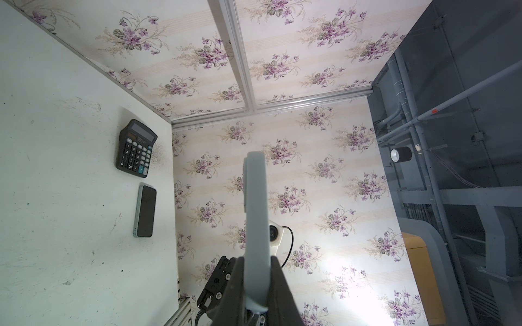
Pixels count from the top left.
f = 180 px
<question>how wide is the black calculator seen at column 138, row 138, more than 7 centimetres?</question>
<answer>yes</answer>
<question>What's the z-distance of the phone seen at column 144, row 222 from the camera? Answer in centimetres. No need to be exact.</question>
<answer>57</answer>
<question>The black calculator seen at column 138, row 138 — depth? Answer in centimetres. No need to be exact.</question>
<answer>57</answer>
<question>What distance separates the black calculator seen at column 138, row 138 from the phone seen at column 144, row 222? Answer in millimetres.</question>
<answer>244</answer>
